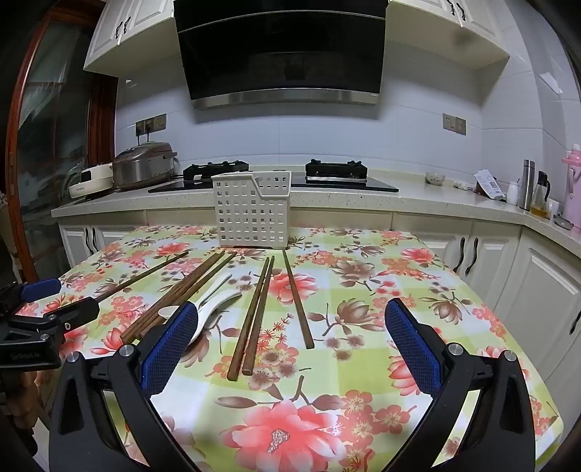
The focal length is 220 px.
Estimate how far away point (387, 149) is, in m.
0.998
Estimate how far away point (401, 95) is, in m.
0.880
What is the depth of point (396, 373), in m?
0.167
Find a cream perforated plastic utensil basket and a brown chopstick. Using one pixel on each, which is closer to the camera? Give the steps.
Cream perforated plastic utensil basket: pixel (251, 202), depth ≈ 41.0 cm
Brown chopstick: pixel (307, 336), depth ≈ 22.4 cm
Comparison: 22.4 < 41.0
Answer: brown chopstick
